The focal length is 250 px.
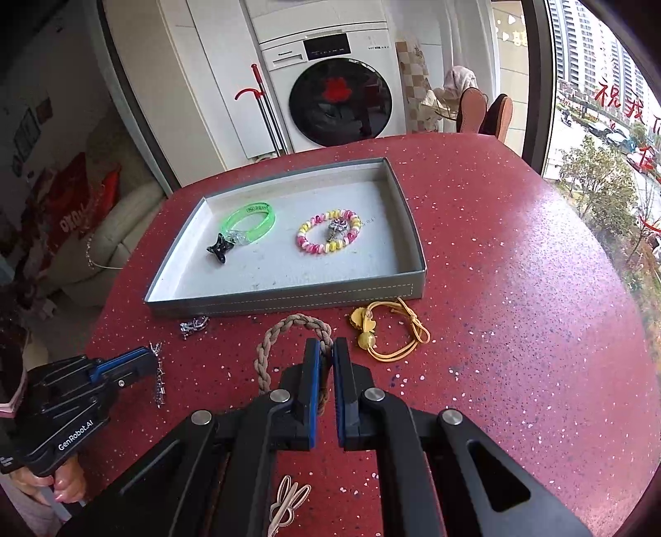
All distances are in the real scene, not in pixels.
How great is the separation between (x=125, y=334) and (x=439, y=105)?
1.194 m

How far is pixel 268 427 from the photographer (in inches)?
2.39

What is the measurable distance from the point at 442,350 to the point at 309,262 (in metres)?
0.154

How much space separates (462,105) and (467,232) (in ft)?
2.447

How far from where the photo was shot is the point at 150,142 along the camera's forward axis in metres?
0.828

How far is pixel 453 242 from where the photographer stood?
24.0 centimetres

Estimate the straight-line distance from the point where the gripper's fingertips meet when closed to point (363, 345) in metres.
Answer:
0.066

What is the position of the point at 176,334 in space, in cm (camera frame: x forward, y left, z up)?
(24.5, 16.3, -5.8)

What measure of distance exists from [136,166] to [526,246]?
5.364 ft

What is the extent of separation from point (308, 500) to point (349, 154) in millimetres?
485

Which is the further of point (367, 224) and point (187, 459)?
point (367, 224)

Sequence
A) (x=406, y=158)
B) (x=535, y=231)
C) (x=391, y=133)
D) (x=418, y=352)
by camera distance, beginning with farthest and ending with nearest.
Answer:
(x=391, y=133) > (x=406, y=158) > (x=535, y=231) > (x=418, y=352)

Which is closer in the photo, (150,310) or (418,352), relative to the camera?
(418,352)

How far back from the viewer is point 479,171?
0.314m

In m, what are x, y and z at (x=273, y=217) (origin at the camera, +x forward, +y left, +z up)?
(0.316, 0.064, 0.083)

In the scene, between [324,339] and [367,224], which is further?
[367,224]

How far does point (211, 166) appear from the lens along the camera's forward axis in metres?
0.973

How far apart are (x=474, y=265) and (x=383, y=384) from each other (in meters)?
0.145

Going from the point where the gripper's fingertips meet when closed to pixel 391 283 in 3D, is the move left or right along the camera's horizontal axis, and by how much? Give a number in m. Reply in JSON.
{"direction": "right", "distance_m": 0.052}

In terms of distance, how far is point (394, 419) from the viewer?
0.061 metres

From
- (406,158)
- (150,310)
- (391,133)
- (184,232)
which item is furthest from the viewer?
(391,133)

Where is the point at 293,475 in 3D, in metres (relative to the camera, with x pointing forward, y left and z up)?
(0.142, 0.021, -0.137)

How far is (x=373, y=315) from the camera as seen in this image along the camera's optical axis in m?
0.211

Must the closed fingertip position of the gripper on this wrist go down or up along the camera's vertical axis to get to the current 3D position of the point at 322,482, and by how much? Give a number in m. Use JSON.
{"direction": "down", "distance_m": 0.101}

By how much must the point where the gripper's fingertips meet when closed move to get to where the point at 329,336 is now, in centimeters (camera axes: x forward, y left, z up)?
(0.2, -0.2, 0.8)

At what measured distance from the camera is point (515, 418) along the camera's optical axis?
12.5cm

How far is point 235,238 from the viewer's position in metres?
0.304
